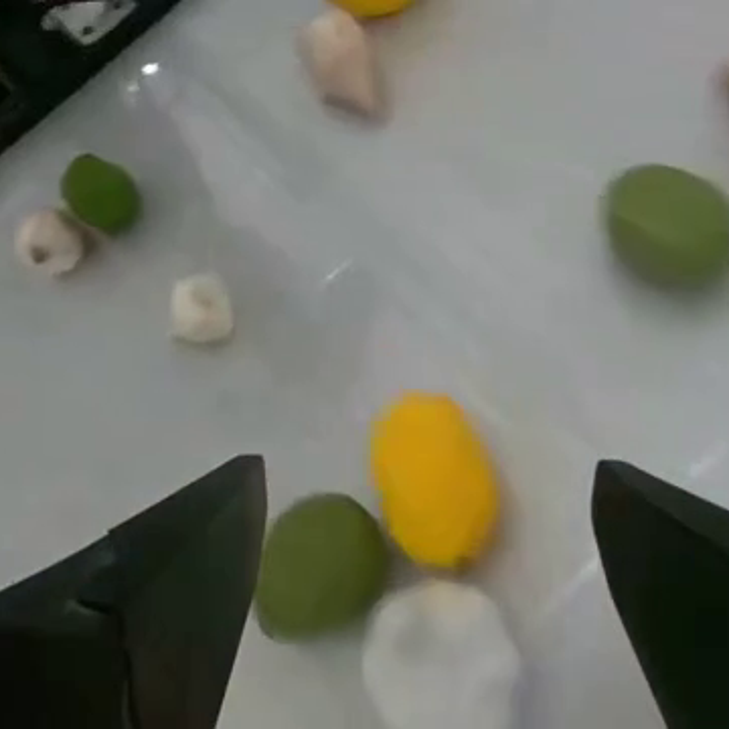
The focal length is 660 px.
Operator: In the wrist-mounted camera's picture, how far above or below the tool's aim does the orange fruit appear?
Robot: Moving 6.6 centimetres down aligns it.
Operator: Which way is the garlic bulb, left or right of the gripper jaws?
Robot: I'd say right.
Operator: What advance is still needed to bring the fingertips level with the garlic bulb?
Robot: I'd say 7.0 centimetres.
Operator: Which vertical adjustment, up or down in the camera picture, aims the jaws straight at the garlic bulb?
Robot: Down, toward the garlic bulb.
